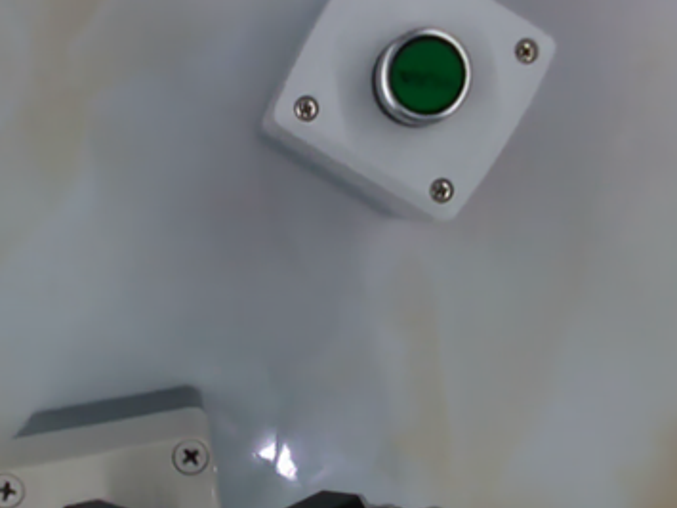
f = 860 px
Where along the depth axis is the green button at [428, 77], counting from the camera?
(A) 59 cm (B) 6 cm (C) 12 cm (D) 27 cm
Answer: D
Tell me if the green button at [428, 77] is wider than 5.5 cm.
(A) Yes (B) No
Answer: B
